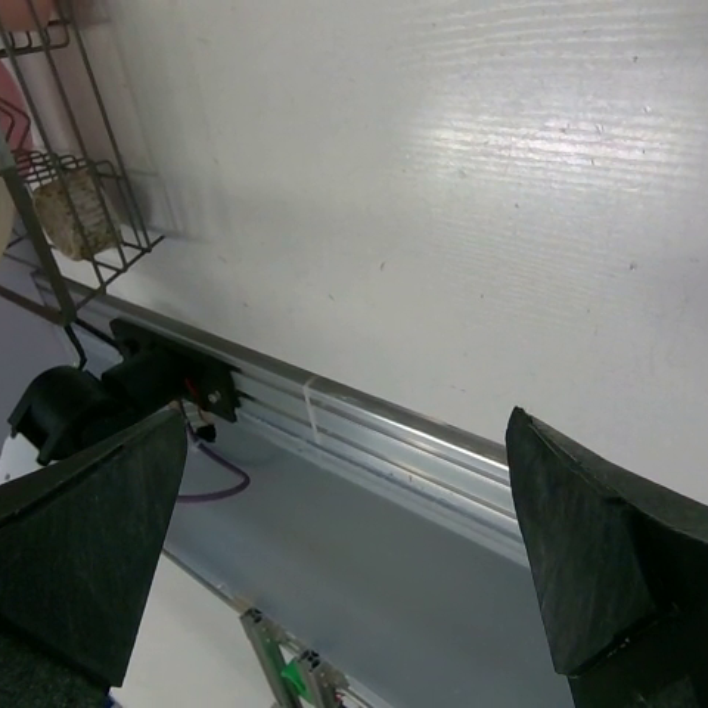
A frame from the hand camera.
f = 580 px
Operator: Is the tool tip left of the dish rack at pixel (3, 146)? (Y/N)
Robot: N.
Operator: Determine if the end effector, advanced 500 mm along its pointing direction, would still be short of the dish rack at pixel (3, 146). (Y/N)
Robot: N.
